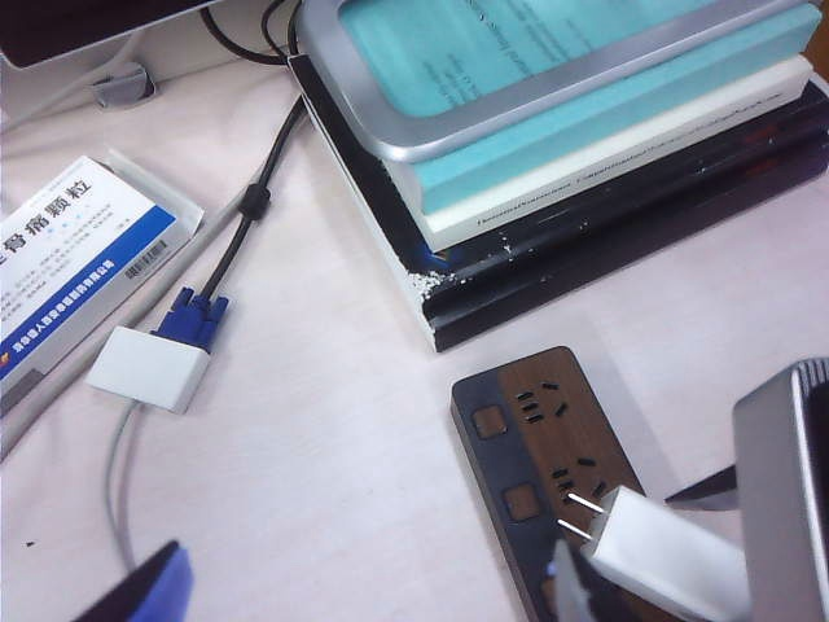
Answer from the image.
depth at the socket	29.8 cm
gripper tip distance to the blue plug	29.8 cm
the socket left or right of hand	right
